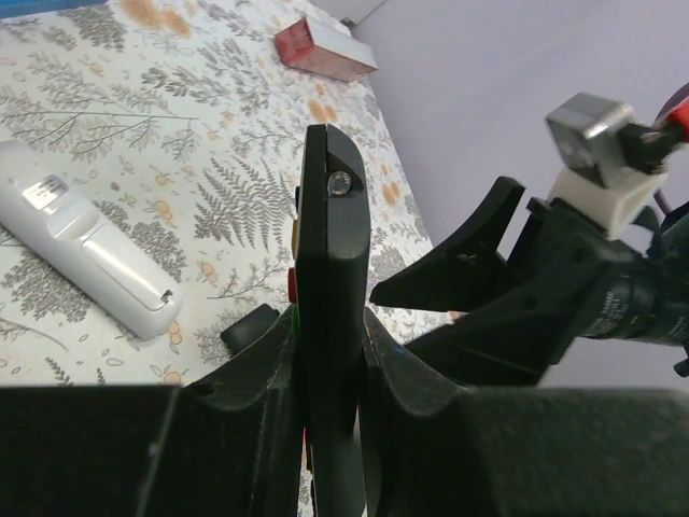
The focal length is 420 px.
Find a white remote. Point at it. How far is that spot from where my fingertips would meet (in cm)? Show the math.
Where the fingertips would meet: at (332, 313), depth ≈ 14.9 cm
White remote: at (48, 215), depth ≈ 23.6 cm
Forward = object depth - fingertip depth = 23.6 - 14.9 = 8.7 cm
Right of the fingertips ≈ -16.1 cm
Down from the fingertips ≈ -4.4 cm
Total distance = √(forward² + right² + down²) = √(8.7² + (-16.1)² + (-4.4)²) = 18.8 cm
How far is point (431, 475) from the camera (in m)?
0.038
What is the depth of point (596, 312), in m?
0.207
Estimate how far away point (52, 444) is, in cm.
3.1
